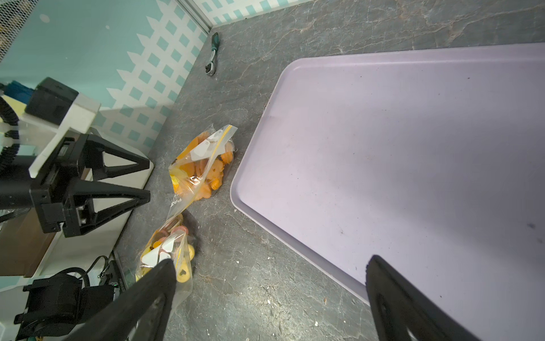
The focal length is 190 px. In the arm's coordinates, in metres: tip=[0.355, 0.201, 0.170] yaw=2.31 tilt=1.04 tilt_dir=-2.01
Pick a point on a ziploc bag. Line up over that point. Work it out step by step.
Ziploc bag: at (167, 245)
Where the gripper would land: (344, 270)
Gap right in the image ~ -0.223 m
Gap up in the image ~ 0.026 m
Image right, in the arm's axes = (cos(yaw), sin(yaw)) = (cos(2.31), sin(2.31)) = (-0.674, 0.739)
Image up, in the arm's axes = (-sin(yaw), cos(yaw)) = (-0.739, -0.674)
Move = gap right * image right + gap up * image up = -0.223 * (-0.674, 0.739) + 0.026 * (-0.739, -0.674) = (0.131, -0.182) m
Target = tip + move = (0.355, 0.201) + (0.131, -0.182) = (0.486, 0.019) m
Length of the move = sqrt(0.131**2 + (-0.182)**2) = 0.224 m
Lined up before moving (within 0.02 m)? 0.224 >= 0.02, so no
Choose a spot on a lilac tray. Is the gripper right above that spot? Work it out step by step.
Lilac tray: at (392, 162)
Where the gripper would land: (344, 270)
Gap right in the image ~ 0.073 m
Gap up in the image ~ 0.105 m
Image right, in the arm's axes = (cos(yaw), sin(yaw)) = (cos(2.31), sin(2.31)) = (-0.674, 0.739)
Image up, in the arm's axes = (-sin(yaw), cos(yaw)) = (-0.739, -0.674)
Move = gap right * image right + gap up * image up = 0.073 * (-0.674, 0.739) + 0.105 * (-0.739, -0.674) = (-0.127, -0.017) m
Target = tip + move = (0.355, 0.201) + (-0.127, -0.017) = (0.228, 0.184) m
Length of the move = sqrt((-0.127)**2 + (-0.017)**2) = 0.128 m
Lined up (within 0.02 m)? 0.128 >= 0.02, so no
